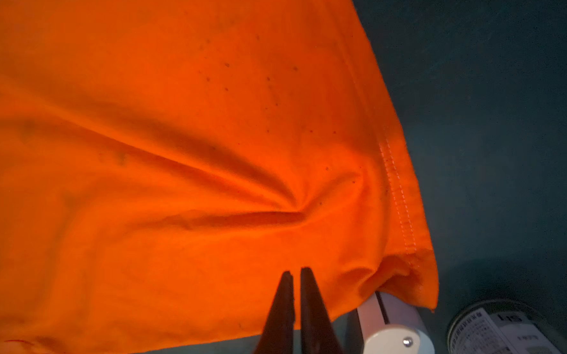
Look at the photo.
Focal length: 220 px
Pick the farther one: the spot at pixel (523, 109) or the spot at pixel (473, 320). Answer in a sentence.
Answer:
Checking the spot at pixel (523, 109) against the spot at pixel (473, 320), the farther from the camera turns out to be the spot at pixel (473, 320).
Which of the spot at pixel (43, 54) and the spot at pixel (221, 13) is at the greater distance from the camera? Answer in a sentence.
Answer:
Ranking the spot at pixel (43, 54) and the spot at pixel (221, 13) by depth, the farther comes out as the spot at pixel (43, 54).
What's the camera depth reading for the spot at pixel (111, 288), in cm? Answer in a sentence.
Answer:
In camera coordinates, the spot at pixel (111, 288) has a depth of 20.5 centimeters.
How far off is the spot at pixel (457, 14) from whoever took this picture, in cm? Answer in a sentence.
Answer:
The camera is separated from the spot at pixel (457, 14) by 11.8 centimeters.
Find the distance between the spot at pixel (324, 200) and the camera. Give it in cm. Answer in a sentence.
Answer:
Measured from the camera, the spot at pixel (324, 200) is 15.1 centimeters away.
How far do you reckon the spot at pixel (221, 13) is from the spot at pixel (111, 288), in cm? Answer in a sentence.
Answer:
A string stretched from the spot at pixel (221, 13) to the spot at pixel (111, 288) would measure 23.3 centimeters.
